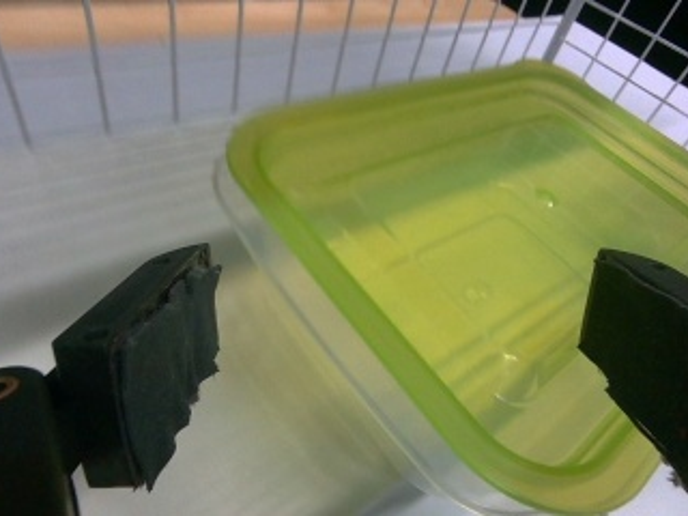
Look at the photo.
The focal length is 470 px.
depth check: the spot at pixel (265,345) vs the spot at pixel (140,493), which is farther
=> the spot at pixel (265,345)
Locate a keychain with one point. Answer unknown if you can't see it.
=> unknown
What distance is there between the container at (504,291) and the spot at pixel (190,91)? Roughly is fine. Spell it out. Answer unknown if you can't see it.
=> sixteen centimetres
